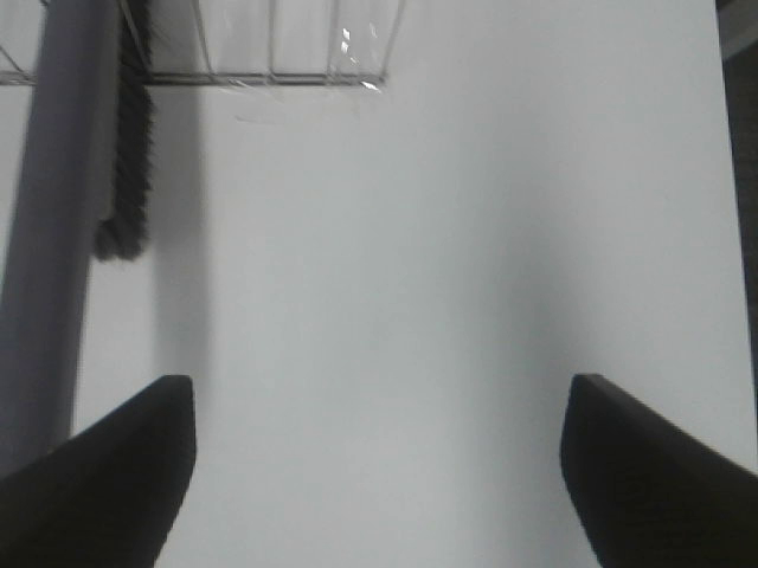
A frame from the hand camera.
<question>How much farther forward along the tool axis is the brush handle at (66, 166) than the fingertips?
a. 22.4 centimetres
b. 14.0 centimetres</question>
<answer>b.</answer>
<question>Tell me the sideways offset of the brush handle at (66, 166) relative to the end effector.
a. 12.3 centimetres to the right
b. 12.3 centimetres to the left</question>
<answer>b.</answer>
